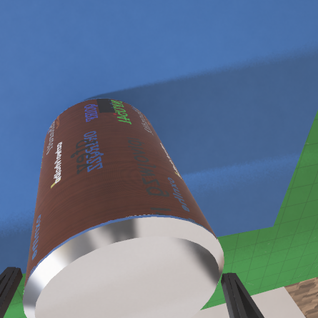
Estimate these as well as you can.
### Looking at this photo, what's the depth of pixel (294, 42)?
It's roughly 18.4 cm from the lens.

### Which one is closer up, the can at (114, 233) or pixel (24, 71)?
the can at (114, 233)

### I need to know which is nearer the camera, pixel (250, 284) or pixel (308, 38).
Should be pixel (308, 38).

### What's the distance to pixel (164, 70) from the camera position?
The camera is 16.9 cm from pixel (164, 70).

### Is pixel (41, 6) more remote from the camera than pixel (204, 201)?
No

